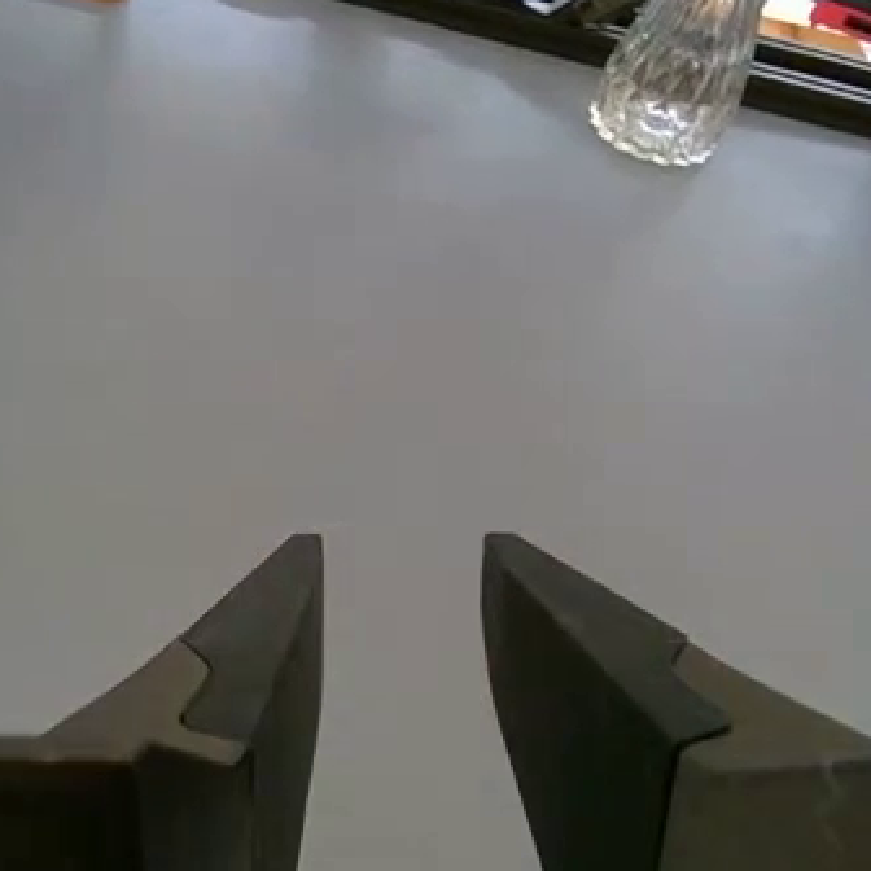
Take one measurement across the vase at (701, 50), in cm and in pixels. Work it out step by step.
Physical size ≈ 5.9 cm
Opposite edges: (631, 26), (748, 67)
Apparent size = sqrt((748 - 631)^2 + (67 - 26)^2) = 124 px
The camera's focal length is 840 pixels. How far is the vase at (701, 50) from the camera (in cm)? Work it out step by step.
Distance from the camera = focal length * physical size / apparent size = 840 * 5.9 / 124 = 40.0 cm
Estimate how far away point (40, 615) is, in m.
0.210
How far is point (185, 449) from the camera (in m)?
0.254
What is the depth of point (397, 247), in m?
0.341
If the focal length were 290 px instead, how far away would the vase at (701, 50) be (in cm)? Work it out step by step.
Distance from the camera = focal length * physical size / apparent size = 290 * 5.9 / 124 = 13.8 cm
